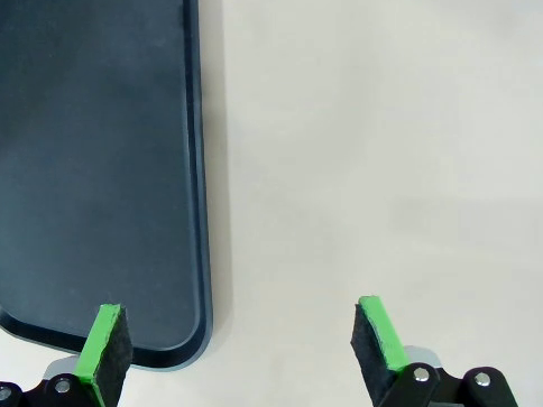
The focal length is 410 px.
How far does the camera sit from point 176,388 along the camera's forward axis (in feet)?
1.087

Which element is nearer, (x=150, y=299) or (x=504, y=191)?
(x=504, y=191)

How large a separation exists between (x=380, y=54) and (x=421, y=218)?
0.363 feet

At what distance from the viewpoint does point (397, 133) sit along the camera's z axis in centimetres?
25.1

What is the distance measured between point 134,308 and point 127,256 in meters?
0.047

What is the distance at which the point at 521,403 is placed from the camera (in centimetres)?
28.4

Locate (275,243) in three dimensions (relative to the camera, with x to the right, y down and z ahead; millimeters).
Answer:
(3, 28, 282)

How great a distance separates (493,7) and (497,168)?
109mm

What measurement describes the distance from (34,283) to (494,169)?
1.285 ft

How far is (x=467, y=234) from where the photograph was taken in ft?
0.850

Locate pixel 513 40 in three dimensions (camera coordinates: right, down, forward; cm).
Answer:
(16.3, -10.7, 22.3)

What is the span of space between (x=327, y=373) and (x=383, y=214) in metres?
0.136

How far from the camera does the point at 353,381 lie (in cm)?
30.1

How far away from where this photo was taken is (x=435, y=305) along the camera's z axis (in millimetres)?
275

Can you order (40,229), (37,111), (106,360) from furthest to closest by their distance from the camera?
1. (40,229)
2. (37,111)
3. (106,360)

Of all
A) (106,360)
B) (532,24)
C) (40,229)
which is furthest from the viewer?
(40,229)

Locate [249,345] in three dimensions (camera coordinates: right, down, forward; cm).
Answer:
(-1.6, 11.2, 30.7)

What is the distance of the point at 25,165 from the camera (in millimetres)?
300

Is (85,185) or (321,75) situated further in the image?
(85,185)

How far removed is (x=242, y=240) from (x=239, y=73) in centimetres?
11.5

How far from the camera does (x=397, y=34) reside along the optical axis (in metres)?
0.236

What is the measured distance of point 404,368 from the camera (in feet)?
0.310

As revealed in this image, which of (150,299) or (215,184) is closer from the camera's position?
(215,184)
